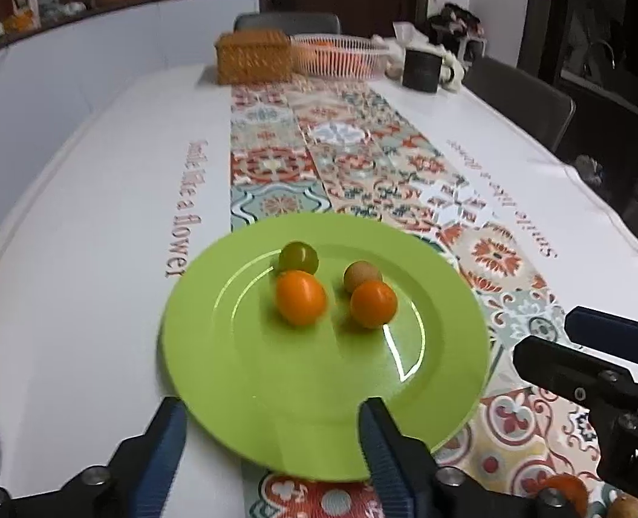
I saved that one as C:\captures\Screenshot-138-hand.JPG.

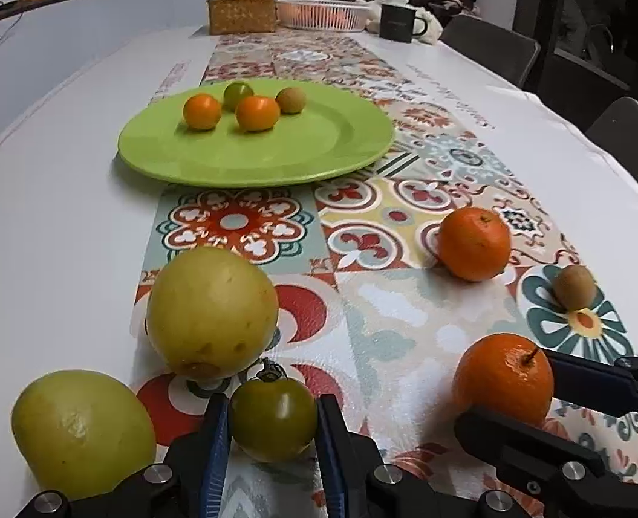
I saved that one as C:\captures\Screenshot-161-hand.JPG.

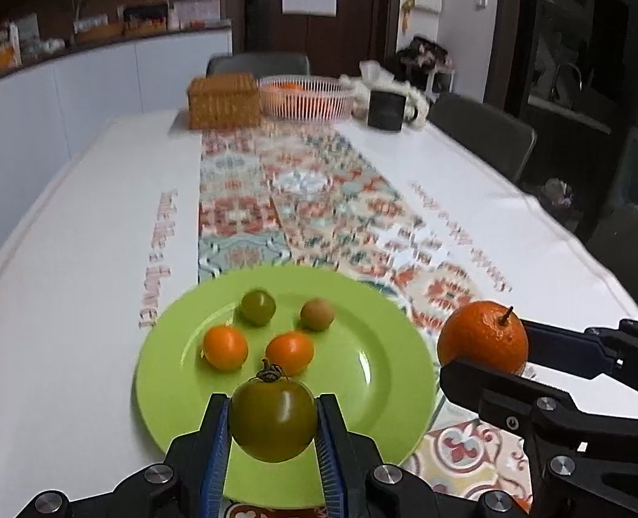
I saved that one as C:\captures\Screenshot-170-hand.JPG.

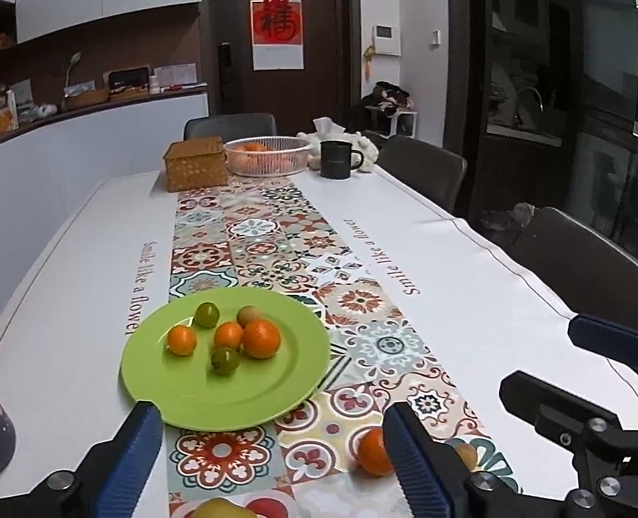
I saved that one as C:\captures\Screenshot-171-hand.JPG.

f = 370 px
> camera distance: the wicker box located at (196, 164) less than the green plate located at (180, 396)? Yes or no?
No
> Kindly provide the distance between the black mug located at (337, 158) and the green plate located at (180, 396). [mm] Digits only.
780
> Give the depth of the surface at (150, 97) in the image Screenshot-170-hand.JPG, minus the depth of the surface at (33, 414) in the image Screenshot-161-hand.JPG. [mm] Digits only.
1484
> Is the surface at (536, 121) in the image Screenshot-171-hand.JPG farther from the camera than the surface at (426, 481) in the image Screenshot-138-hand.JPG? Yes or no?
Yes
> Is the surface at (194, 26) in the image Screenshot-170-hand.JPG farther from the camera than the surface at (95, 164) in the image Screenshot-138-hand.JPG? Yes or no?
Yes
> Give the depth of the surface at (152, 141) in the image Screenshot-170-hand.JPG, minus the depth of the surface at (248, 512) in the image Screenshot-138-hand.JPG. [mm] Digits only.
542
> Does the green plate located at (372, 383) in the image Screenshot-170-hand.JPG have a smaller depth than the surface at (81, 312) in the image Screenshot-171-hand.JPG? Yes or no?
Yes
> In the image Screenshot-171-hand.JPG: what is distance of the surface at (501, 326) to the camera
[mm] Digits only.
446
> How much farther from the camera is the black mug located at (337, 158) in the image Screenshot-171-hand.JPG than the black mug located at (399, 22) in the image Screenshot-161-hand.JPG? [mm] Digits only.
207
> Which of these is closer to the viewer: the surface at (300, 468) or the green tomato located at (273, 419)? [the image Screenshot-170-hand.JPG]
green tomato located at (273, 419)
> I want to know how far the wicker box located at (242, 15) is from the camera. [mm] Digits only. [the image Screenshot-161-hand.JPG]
720
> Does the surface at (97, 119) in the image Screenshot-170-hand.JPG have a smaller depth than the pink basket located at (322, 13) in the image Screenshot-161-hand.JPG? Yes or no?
No
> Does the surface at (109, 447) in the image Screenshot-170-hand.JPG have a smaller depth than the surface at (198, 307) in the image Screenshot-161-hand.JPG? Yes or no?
No
